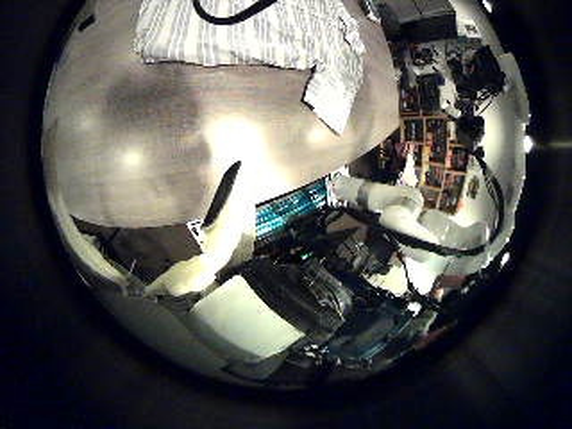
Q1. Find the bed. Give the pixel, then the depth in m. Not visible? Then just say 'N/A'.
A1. N/A

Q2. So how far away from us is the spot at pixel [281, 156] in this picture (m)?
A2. 0.297

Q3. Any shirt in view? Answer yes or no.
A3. yes

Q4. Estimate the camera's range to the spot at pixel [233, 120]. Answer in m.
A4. 0.241

